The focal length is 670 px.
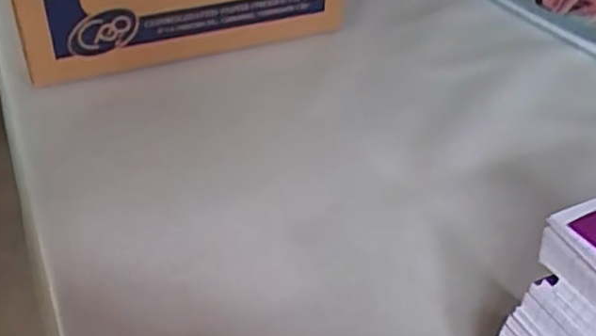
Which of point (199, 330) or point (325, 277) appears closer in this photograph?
point (199, 330)

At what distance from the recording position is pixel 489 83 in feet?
2.14

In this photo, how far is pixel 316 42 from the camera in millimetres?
715

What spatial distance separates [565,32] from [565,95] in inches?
5.20

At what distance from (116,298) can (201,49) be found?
0.31 meters

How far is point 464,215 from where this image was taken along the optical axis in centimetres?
51.1

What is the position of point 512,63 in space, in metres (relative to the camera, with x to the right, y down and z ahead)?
(0.215, -0.105, 0.689)

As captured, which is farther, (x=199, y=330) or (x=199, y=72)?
(x=199, y=72)

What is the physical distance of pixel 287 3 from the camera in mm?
669

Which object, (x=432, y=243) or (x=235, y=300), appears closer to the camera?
(x=235, y=300)

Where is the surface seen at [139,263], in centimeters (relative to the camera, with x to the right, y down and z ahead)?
(-10.6, 6.3, 44.6)

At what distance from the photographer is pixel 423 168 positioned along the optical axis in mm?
537

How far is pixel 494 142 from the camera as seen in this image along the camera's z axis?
57.4cm

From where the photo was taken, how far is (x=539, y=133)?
0.60 metres

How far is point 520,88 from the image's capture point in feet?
2.11

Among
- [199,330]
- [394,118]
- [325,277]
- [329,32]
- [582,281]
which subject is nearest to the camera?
[582,281]

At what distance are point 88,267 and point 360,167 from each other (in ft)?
0.72

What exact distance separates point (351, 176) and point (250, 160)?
83 mm

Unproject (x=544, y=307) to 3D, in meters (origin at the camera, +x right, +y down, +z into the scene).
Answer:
(0.119, 0.067, 0.336)

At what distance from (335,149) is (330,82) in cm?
12.6

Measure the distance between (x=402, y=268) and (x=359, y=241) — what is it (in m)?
0.04

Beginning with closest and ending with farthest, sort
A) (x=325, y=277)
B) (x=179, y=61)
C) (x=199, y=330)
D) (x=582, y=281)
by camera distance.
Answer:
(x=582, y=281), (x=199, y=330), (x=325, y=277), (x=179, y=61)

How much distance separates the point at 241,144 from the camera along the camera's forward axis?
564 mm
